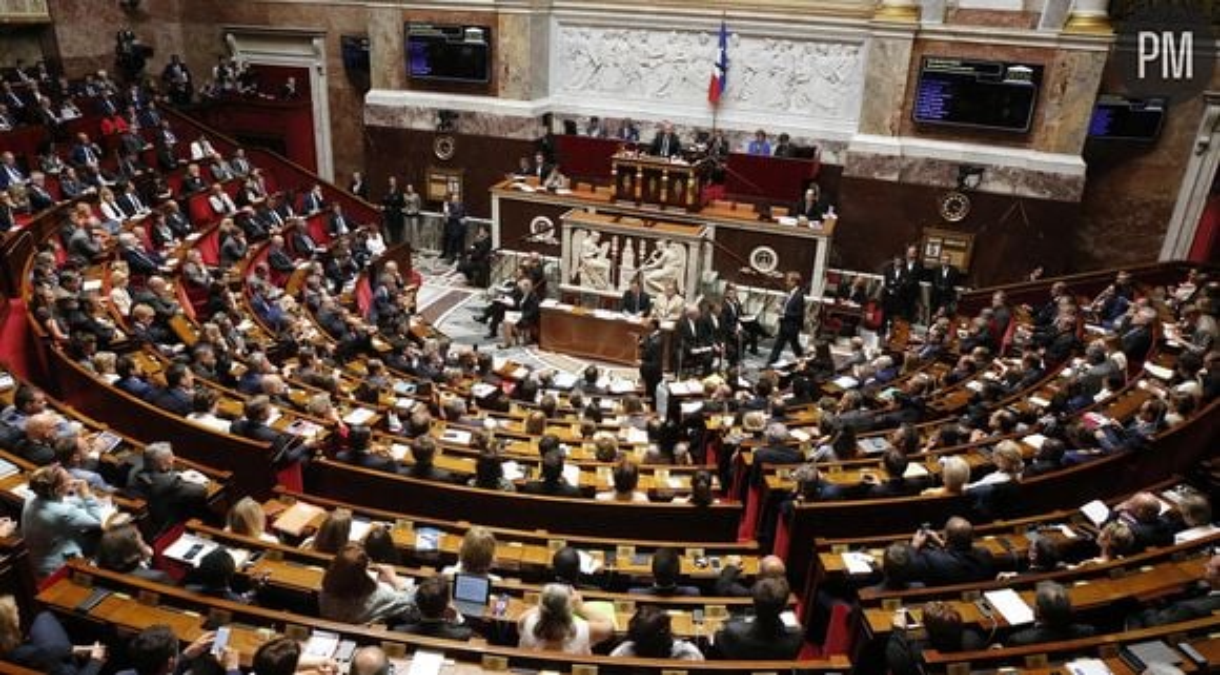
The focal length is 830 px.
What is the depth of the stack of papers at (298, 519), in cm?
541.6
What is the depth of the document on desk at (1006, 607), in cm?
471.5
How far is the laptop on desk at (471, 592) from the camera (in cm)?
447.7
